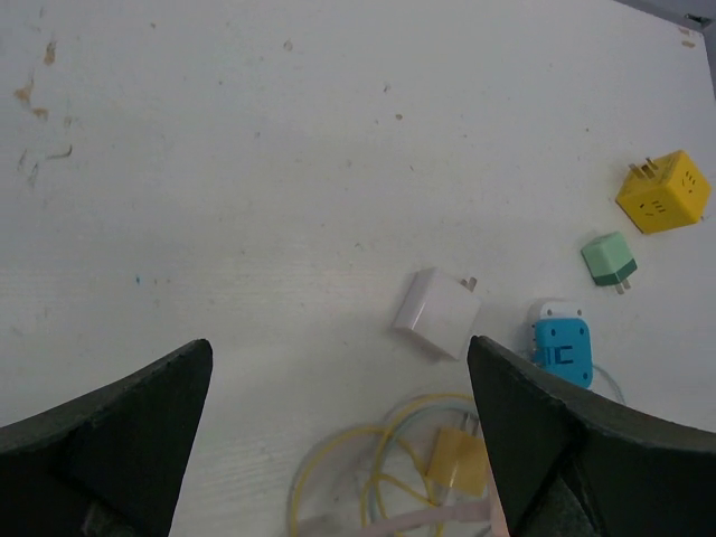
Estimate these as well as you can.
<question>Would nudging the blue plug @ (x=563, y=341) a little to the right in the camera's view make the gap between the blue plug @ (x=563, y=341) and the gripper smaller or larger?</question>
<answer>larger</answer>
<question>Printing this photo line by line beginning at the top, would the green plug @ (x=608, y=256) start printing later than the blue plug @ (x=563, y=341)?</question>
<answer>no</answer>
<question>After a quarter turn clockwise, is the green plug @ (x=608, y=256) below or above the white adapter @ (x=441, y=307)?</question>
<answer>below</answer>
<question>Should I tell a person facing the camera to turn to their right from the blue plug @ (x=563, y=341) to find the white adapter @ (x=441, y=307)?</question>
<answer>yes</answer>
